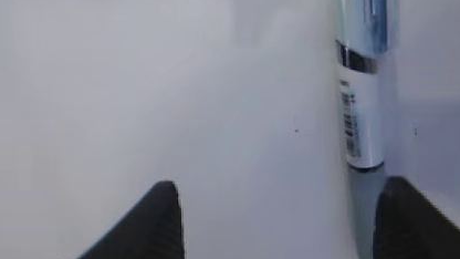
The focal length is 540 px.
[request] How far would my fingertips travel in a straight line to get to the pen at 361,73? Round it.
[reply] 0.05m
